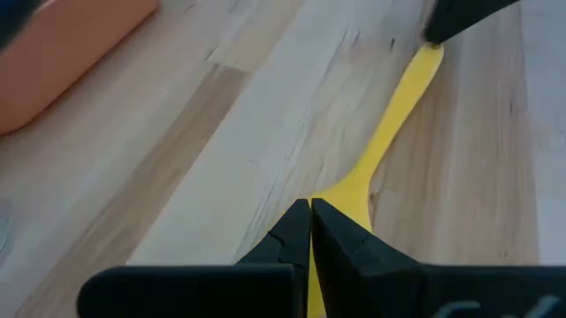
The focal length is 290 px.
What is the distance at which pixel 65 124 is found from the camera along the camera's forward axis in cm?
17.0

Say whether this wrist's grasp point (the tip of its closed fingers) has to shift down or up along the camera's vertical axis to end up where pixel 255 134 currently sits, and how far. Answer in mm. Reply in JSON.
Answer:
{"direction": "up", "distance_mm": 35}

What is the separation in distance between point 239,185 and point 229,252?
1.37 inches

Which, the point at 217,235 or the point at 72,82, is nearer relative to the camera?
the point at 217,235

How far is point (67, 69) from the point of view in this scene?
0.175m

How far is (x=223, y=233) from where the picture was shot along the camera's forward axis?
135 mm

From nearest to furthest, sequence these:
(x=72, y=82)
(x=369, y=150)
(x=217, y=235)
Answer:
(x=217, y=235) → (x=369, y=150) → (x=72, y=82)

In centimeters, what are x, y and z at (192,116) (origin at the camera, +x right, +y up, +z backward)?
(-5.6, 2.8, -17.5)

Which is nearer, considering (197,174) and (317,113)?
(197,174)

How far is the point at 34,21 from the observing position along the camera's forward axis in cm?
14.6

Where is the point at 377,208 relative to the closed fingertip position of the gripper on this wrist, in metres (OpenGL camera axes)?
(0.036, -0.004, -0.033)

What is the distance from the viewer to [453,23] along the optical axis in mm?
174

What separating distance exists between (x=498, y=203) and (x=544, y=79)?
0.116 meters

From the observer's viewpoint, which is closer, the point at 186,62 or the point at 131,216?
the point at 131,216

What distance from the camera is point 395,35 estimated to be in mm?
221

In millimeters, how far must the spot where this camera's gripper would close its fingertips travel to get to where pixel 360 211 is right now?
42

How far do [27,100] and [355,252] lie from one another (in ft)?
0.637

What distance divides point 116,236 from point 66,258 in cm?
2.2

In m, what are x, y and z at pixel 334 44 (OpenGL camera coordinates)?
(0.037, 0.088, -0.214)

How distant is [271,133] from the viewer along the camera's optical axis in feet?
0.551

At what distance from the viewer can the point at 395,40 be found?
0.716 feet

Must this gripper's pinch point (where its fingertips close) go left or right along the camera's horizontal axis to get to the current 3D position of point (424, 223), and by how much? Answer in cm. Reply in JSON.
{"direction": "right", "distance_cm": 5.8}

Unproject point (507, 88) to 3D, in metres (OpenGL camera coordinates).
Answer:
(0.149, 0.049, -0.190)

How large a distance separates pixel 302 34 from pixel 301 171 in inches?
4.83

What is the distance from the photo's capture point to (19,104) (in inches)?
6.15

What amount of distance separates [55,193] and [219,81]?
0.367 ft

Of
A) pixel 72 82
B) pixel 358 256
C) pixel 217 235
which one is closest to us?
pixel 358 256
